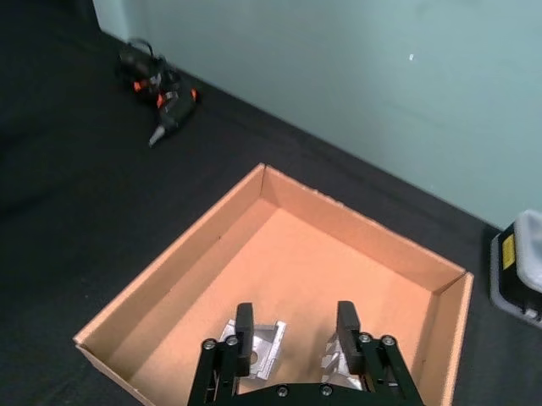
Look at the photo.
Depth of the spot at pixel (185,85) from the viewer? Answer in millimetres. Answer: 405 millimeters
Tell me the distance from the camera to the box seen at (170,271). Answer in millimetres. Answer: 242 millimeters
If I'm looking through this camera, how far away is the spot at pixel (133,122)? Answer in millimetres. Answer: 386 millimeters
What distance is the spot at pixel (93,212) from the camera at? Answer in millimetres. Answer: 293 millimeters
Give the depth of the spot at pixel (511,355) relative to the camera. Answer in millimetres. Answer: 266 millimeters
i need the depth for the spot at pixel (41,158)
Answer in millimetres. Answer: 326 millimeters
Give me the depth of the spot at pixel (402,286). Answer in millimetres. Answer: 293 millimeters
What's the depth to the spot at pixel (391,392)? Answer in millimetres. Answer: 113 millimeters
